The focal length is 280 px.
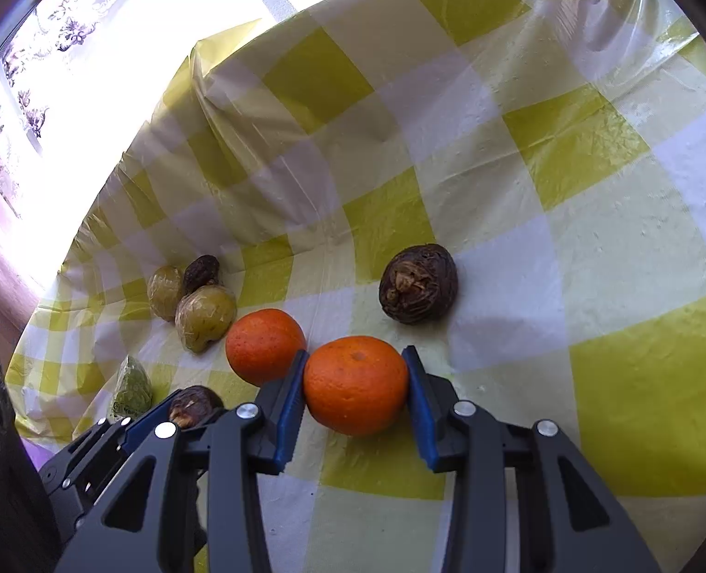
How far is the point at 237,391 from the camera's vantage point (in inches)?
6.54

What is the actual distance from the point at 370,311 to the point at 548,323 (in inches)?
3.69

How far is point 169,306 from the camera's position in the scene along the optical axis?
10.08 inches

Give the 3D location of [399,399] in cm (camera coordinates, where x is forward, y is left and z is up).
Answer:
(9.3, -1.6, -3.9)

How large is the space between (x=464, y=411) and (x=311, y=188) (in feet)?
0.547

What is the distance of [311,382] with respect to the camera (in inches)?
3.81

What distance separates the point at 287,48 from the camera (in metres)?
0.127

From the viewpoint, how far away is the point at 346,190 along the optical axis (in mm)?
178

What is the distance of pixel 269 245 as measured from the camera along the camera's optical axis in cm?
22.6

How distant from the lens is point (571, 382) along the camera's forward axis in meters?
0.067

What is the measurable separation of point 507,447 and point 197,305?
0.218 metres

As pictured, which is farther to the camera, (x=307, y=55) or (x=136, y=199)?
(x=136, y=199)

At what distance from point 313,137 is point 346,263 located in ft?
0.285

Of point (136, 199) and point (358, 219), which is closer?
point (358, 219)

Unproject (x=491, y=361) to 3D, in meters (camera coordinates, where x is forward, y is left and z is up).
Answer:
(0.102, -0.056, -0.030)

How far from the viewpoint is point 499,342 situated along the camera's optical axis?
0.100 m

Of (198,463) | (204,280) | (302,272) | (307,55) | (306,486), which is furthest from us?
(204,280)

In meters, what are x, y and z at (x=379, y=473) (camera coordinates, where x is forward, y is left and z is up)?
(0.101, -0.011, -0.079)

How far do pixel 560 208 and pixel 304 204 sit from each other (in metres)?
0.162

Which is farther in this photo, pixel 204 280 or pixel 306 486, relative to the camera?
pixel 204 280

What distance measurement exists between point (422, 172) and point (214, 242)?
0.626ft

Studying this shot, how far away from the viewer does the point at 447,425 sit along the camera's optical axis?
0.073m

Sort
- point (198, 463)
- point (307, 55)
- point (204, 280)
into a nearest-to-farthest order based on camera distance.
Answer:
1. point (198, 463)
2. point (307, 55)
3. point (204, 280)
